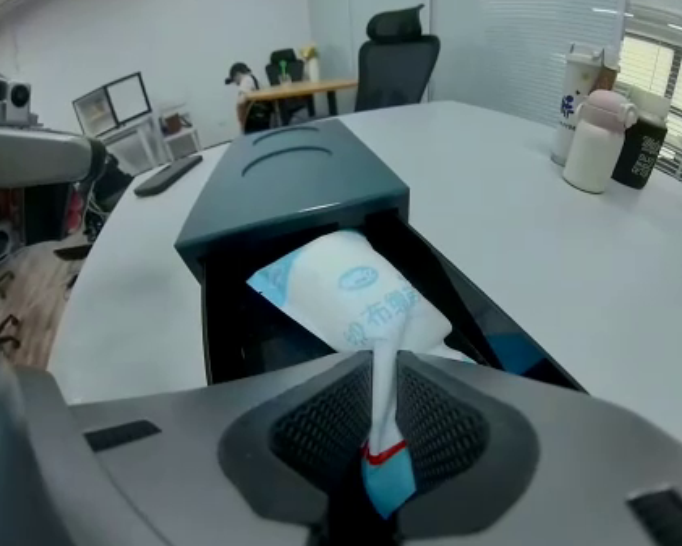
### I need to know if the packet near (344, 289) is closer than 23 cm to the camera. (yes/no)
yes

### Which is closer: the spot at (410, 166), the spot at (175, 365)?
the spot at (175, 365)

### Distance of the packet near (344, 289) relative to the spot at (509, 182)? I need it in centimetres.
around 27.9 cm

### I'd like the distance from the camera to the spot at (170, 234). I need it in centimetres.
around 27.5 cm

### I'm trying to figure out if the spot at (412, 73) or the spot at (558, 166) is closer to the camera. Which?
the spot at (558, 166)

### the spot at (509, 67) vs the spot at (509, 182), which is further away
the spot at (509, 67)

